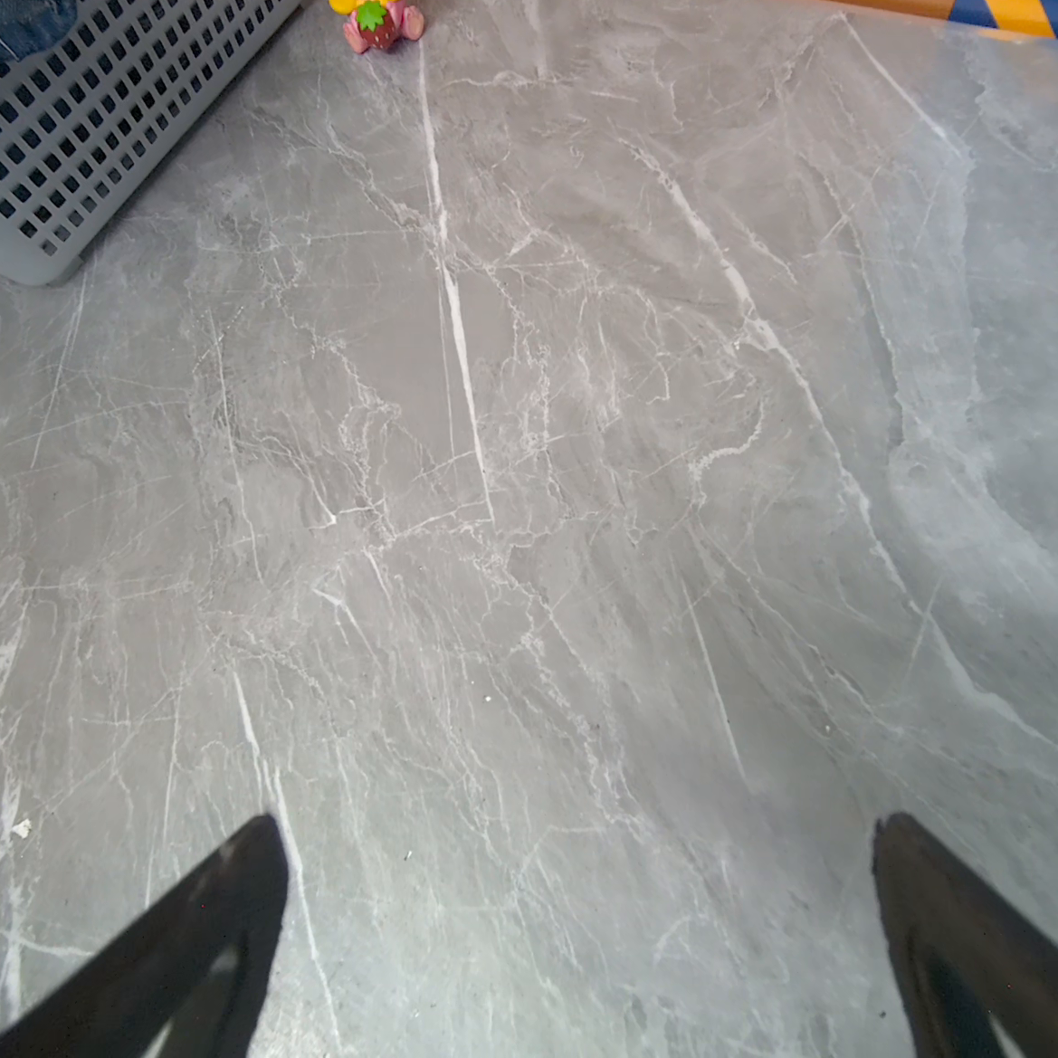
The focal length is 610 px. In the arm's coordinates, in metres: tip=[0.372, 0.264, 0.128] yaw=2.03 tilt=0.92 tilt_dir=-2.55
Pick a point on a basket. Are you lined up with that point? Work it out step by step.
Basket: at (40, 160)
Spot straight below the gripper: (631, 824)
Offset right in the image ≈ -0.275 m
Offset up in the image ≈ 0.278 m
Image right, in the arm's axes = (cos(yaw), sin(yaw)) = (cos(2.03), sin(2.03)) = (-0.443, 0.896)
Image up, in the arm's axes = (-sin(yaw), cos(yaw)) = (-0.896, -0.443)
Move = offset right × image right + offset up × image up = -0.275 × (-0.443, 0.896) + 0.278 × (-0.896, -0.443) = (-0.127, -0.370) m
Goal = tip + move = (0.372, 0.264) + (-0.127, -0.370) = (0.245, -0.106) m
Distance to move = √((-0.127)² + (-0.370)²) = 0.391 m
Lined up (within 0.02 m)? 0.391 ≥ 0.02, so no
